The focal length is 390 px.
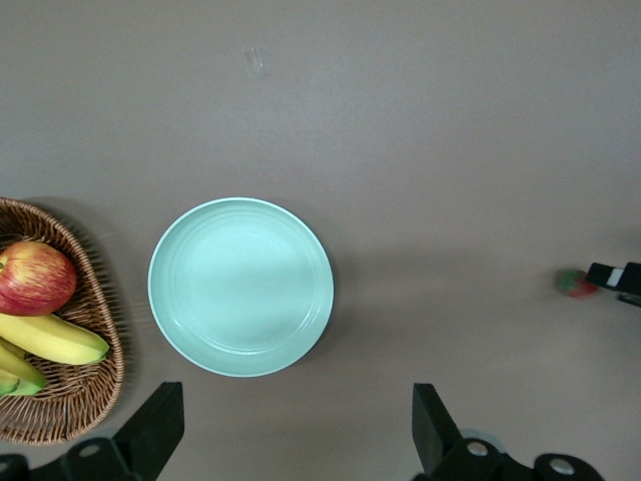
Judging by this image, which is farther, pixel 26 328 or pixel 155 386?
pixel 155 386

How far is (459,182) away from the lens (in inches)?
16.56

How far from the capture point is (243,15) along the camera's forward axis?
39.6 cm

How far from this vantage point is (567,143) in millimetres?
414

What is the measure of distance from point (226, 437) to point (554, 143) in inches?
19.86

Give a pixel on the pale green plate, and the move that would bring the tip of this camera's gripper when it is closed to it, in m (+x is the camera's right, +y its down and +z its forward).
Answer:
[240,286], offset (-0.082, -0.016, 0.271)

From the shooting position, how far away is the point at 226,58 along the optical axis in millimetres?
402

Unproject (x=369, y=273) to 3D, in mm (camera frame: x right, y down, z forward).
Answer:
(51, 32, 437)

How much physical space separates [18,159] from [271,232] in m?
0.29

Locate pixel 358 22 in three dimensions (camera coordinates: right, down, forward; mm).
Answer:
(35, -228, 396)

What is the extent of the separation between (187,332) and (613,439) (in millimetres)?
523

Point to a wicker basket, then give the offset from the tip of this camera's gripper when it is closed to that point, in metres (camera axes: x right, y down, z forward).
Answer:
[95,387], offset (-0.253, 0.102, 0.279)

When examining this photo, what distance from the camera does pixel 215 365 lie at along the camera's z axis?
17.08 inches

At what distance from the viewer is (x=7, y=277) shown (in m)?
0.36

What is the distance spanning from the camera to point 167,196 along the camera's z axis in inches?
16.71

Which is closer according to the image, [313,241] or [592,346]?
[313,241]

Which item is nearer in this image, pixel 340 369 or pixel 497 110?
pixel 497 110

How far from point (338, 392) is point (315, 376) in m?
0.03

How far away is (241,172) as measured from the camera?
16.55 inches
